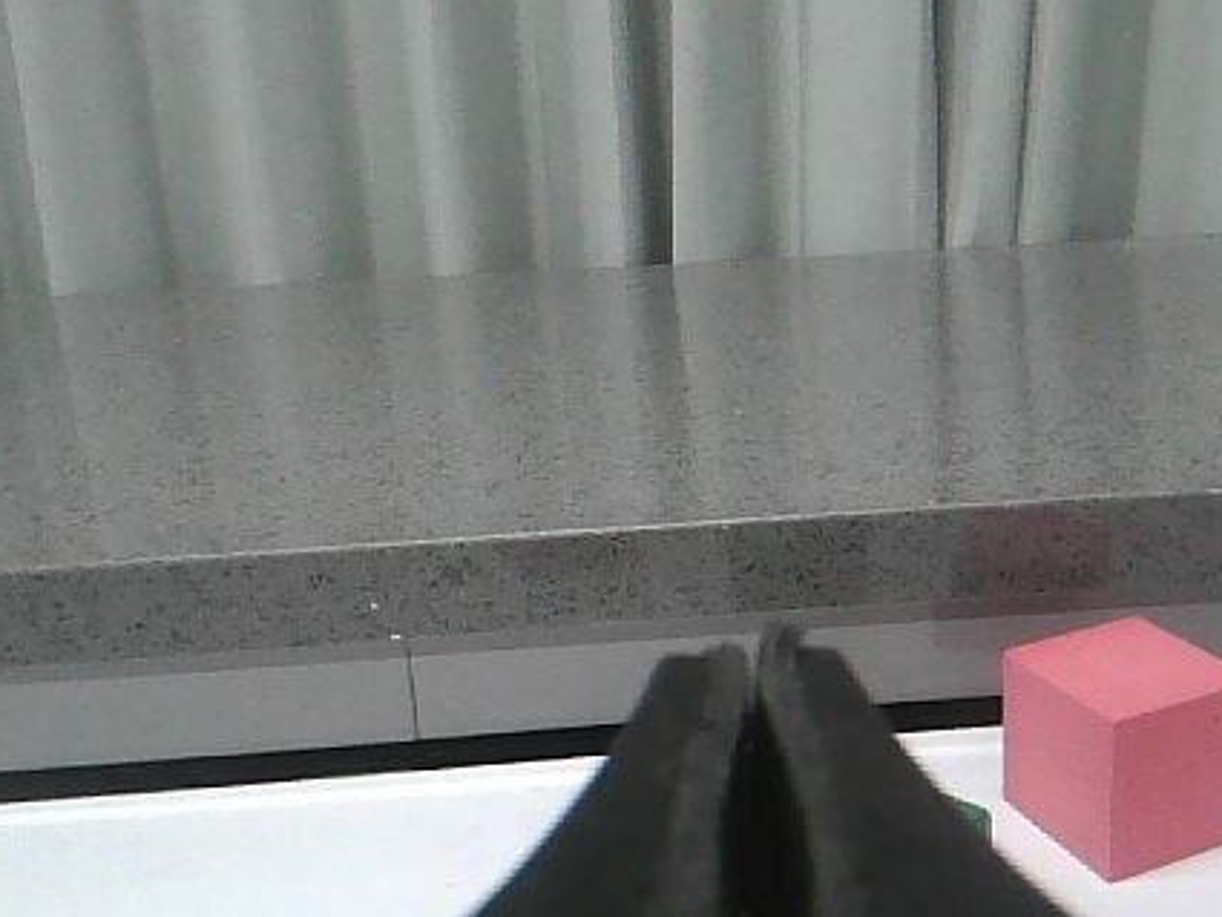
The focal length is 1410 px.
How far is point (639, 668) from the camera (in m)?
0.564
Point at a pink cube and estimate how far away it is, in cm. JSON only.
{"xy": [1125, 722], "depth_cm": 45.5}
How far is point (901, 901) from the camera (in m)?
0.078
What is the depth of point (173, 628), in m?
0.541
